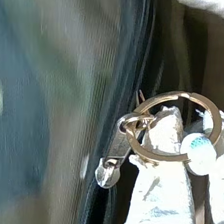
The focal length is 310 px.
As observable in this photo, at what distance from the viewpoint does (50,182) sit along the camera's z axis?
0.502 ft

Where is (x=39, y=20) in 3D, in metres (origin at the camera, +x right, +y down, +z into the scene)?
(-0.028, -0.036, 0.137)

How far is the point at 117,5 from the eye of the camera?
123 mm

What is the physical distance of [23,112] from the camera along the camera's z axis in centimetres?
15.0

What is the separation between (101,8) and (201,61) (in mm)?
168

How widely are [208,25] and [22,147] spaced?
0.192 meters

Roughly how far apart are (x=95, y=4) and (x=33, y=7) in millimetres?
27

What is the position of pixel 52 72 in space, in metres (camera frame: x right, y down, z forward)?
(-0.024, -0.016, 0.139)

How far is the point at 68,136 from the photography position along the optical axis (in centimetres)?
14.3

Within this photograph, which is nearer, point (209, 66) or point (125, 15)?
point (125, 15)

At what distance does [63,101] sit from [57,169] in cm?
3.2

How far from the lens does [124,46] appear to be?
4.94 inches

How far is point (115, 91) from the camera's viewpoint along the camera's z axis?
130 mm

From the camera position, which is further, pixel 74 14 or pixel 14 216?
pixel 14 216

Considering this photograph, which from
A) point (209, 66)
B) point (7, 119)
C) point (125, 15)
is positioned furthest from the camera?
point (209, 66)

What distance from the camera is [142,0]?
122 mm

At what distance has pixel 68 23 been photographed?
132 millimetres
